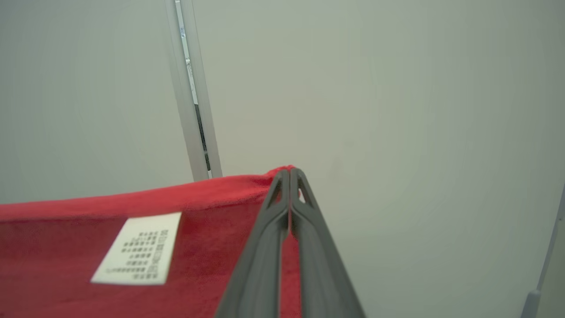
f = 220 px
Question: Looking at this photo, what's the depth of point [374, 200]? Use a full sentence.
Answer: Relative to the camera, point [374, 200] sits at a depth of 0.651 m.

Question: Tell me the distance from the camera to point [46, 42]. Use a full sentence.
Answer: The picture puts point [46, 42] at a depth of 0.551 m.

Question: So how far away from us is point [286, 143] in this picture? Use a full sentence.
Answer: The depth at point [286, 143] is 0.616 m.

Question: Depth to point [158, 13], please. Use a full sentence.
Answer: Looking through the camera, point [158, 13] is about 0.541 m away.

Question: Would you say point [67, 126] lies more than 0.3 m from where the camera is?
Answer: yes

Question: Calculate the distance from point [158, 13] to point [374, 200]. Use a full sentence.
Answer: Measured point to point, point [158, 13] and point [374, 200] are 0.781 m apart.

